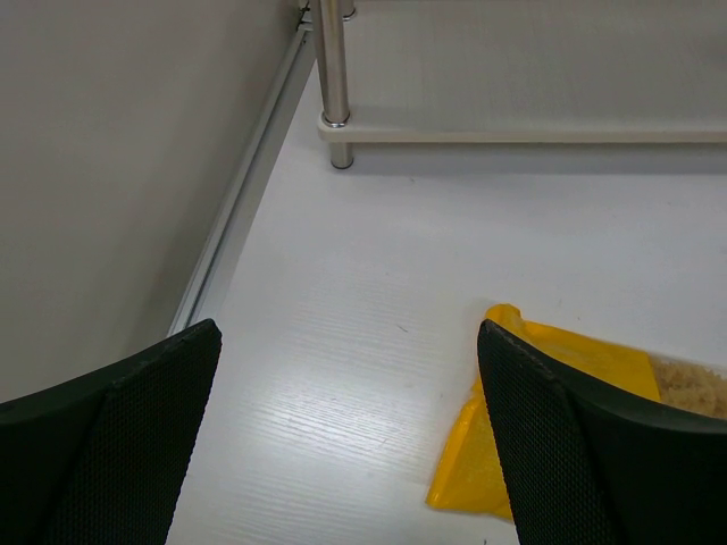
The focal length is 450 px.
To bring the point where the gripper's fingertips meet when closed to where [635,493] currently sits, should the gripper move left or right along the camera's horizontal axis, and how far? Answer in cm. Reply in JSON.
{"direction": "right", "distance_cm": 4.3}

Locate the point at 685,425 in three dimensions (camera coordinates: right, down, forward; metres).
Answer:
(0.045, 0.021, 0.061)

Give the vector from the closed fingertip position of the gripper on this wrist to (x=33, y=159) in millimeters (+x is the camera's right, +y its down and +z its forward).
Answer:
(-203, -91, 131)

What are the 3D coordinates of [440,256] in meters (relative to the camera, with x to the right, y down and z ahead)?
(0.076, -0.020, 0.444)

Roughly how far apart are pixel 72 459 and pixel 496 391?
0.325ft

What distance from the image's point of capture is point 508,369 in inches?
4.44

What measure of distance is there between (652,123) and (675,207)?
96mm

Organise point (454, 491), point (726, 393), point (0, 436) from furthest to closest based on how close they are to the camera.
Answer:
point (726, 393)
point (454, 491)
point (0, 436)

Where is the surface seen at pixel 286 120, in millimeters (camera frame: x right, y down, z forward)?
(-95, -193, 551)

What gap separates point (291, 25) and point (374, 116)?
0.292 m

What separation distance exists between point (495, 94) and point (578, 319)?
0.771ft

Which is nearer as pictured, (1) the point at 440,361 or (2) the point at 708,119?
(1) the point at 440,361

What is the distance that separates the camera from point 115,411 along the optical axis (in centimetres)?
8.8

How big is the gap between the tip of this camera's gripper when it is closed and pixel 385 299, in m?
0.278

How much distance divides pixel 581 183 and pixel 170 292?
17.65 inches

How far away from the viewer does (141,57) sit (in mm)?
354

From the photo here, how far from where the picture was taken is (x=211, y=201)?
503 mm

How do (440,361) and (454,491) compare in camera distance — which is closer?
(454,491)

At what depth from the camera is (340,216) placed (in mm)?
468

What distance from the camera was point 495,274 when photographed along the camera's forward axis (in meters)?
0.434

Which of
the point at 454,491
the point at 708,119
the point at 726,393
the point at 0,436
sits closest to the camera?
the point at 0,436

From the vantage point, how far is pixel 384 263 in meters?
0.442

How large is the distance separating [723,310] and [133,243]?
1.778ft

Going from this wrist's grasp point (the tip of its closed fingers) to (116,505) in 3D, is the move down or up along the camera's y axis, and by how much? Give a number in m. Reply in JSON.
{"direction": "down", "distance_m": 0.029}

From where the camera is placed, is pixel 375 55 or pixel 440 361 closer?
pixel 440 361

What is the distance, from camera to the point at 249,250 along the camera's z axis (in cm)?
45.5

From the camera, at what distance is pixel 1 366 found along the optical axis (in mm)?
287
